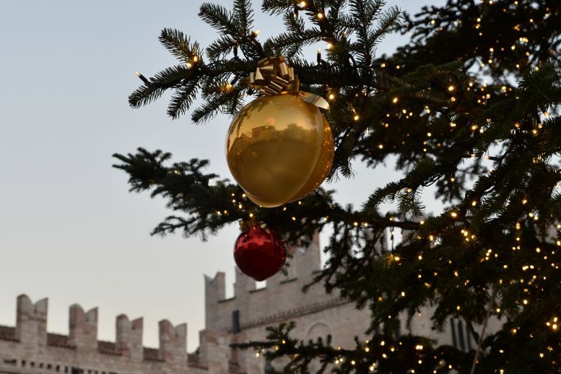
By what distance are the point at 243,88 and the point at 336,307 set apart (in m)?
20.1

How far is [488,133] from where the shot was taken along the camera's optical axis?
3.09m

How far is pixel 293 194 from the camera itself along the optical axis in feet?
8.92

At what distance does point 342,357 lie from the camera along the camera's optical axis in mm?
6376

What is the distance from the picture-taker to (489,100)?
4.02 meters

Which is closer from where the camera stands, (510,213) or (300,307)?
(510,213)

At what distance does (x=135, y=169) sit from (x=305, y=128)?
149 inches

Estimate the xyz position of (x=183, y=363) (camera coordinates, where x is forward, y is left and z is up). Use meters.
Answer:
(18.73, 2.29, -4.17)

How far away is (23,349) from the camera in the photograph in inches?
633

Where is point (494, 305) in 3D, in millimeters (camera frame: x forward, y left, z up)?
(4653, -1240, -687)

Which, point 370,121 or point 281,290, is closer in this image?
point 370,121

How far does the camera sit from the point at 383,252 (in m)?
5.70

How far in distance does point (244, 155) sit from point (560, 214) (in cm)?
150

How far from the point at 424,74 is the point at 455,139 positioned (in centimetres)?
74

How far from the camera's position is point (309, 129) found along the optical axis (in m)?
2.61

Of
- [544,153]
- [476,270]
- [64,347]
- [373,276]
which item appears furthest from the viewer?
[64,347]

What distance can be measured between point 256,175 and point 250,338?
833 inches

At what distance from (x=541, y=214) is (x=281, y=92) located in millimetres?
1307

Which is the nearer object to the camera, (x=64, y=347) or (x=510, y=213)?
(x=510, y=213)

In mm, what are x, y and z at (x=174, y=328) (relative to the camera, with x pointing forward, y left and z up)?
(18567, 2492, -3321)

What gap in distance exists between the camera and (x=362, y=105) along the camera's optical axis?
352cm

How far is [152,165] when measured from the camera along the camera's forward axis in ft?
20.4

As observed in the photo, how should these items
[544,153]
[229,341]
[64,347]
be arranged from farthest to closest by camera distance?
1. [229,341]
2. [64,347]
3. [544,153]
